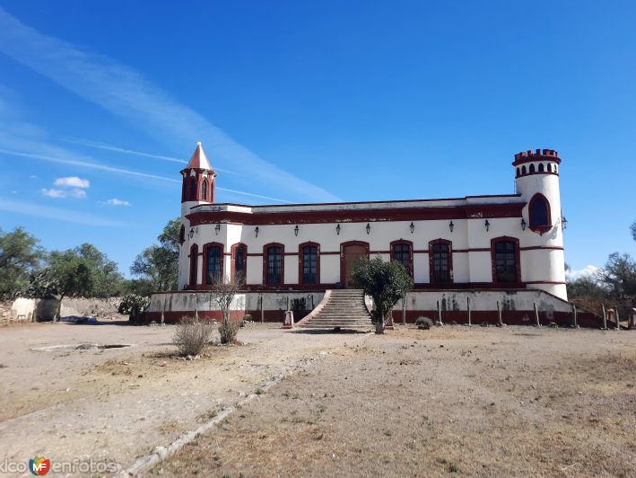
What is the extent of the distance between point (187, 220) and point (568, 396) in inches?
1131

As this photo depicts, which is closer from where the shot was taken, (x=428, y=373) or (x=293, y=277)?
(x=428, y=373)

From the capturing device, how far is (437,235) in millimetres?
29559

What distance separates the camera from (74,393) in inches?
322

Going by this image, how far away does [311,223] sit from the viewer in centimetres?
3107

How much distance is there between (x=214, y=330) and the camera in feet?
72.9

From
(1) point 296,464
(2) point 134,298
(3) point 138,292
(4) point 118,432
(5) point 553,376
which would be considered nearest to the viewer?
(1) point 296,464

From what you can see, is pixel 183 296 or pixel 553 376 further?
pixel 183 296

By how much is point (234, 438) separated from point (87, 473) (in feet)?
5.75

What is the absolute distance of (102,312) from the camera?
46061mm

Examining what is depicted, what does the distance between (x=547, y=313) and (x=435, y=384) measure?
61.5ft

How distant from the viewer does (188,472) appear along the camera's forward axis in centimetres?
477

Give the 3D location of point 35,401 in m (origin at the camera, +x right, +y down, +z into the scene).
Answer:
(-4.67, 2.68, 7.65)

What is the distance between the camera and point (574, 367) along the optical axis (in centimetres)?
1087

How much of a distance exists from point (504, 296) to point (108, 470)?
24241mm

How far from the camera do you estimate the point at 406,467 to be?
492cm

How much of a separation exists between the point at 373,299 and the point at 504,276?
1152 centimetres

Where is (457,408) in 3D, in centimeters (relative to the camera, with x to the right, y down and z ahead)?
(219, 267, 720)

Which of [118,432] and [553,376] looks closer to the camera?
[118,432]

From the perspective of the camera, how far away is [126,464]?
4.88m

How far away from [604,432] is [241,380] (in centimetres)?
631

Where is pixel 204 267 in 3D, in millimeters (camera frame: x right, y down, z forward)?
(-7588, 1891, 30694)

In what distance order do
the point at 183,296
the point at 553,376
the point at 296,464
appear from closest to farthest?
the point at 296,464, the point at 553,376, the point at 183,296
